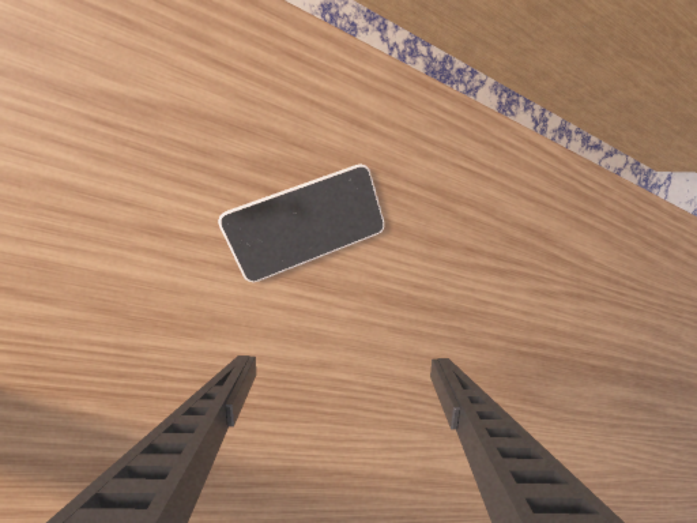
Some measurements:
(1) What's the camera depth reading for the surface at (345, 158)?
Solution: As far as I can tell, the surface at (345, 158) is 29.5 cm from the camera.
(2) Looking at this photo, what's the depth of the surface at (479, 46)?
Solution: The surface at (479, 46) sits 86.6 cm from the camera.
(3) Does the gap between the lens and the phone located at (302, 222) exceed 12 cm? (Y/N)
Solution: Y
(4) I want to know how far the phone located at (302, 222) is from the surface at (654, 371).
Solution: In the real scene, the phone located at (302, 222) and the surface at (654, 371) are separated by 60.6 cm, point to point.
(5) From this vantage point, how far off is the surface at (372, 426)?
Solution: In camera coordinates, the surface at (372, 426) has a depth of 39.6 cm.
